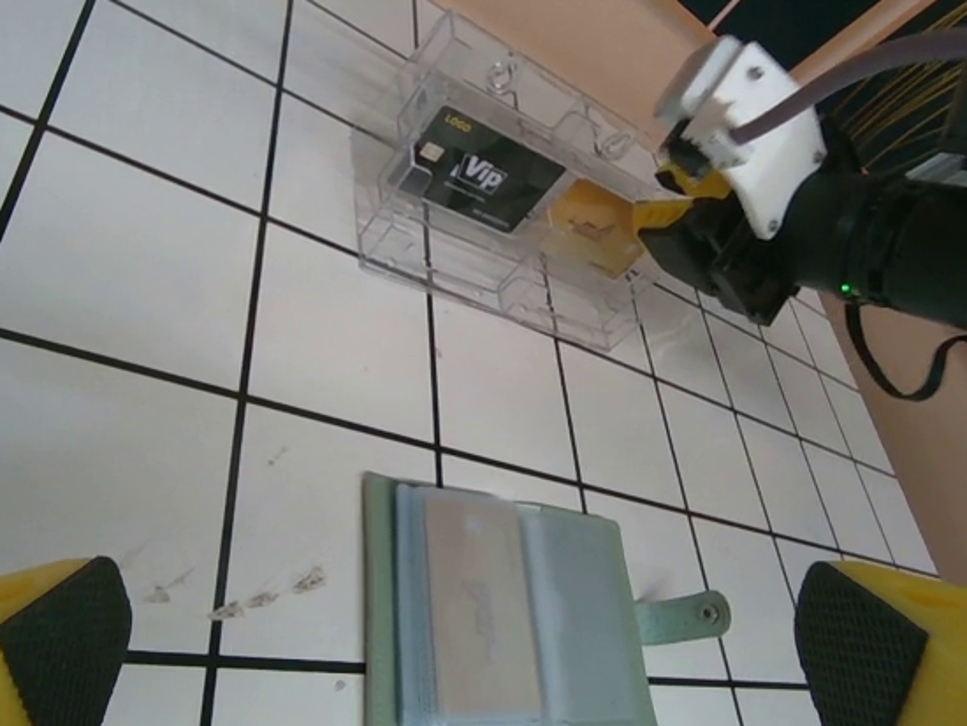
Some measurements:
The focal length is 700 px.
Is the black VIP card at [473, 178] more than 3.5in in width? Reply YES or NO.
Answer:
NO
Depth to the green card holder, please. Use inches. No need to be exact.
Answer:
13
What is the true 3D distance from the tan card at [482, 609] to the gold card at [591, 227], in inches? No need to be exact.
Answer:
9
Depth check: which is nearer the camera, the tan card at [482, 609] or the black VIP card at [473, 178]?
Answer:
tan card
